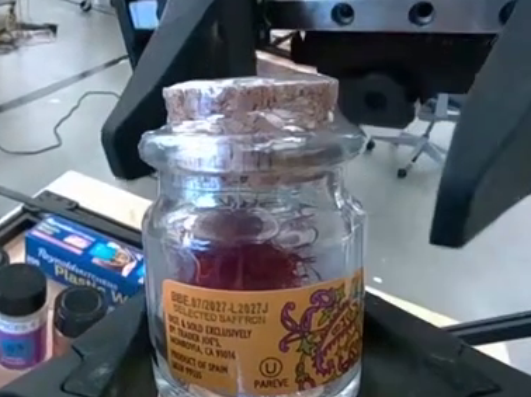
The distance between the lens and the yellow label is 6.9cm.
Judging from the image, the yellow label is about 3.3cm long.
